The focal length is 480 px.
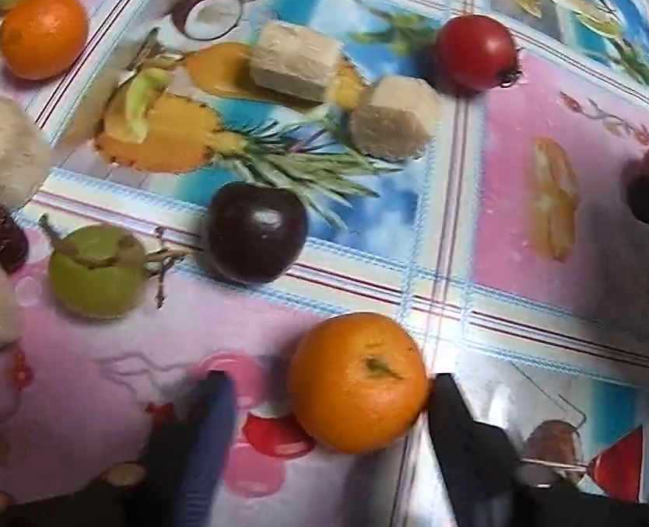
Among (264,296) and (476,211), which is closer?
(264,296)

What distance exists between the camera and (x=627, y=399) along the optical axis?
13.9cm

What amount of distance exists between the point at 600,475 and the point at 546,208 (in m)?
0.10

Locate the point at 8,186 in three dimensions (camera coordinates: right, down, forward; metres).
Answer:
(-0.093, -0.023, 0.118)

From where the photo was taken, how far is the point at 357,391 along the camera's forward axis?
3.98 inches

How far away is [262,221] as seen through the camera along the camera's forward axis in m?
0.12

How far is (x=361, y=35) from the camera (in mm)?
177

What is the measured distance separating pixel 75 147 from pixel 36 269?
44mm

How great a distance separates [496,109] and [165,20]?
136 millimetres

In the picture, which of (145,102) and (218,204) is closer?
(218,204)

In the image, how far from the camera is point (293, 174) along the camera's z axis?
14.9 centimetres

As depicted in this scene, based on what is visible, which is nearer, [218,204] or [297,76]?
[218,204]

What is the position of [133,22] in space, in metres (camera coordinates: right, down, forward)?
(-0.077, -0.096, 0.164)

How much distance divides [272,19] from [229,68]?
3.3 centimetres

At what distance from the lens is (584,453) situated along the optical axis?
130 mm

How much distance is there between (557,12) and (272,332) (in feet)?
0.74

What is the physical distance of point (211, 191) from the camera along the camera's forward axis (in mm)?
143

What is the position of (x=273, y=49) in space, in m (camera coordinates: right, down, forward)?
(-0.016, -0.068, 0.141)

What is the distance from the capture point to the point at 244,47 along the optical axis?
0.546ft

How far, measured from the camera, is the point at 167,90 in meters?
0.15
